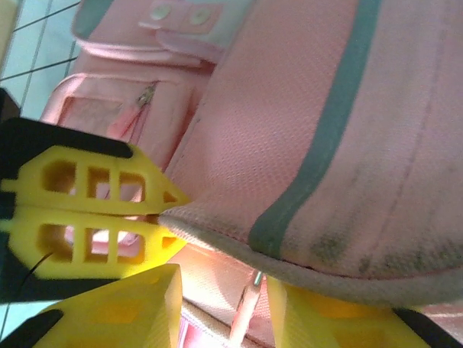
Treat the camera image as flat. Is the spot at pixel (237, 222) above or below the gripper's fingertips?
above

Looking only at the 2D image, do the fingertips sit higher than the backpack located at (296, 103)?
no

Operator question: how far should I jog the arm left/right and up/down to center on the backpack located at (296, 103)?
3 centimetres to the right and 4 centimetres up

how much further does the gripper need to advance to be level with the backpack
about 4 centimetres

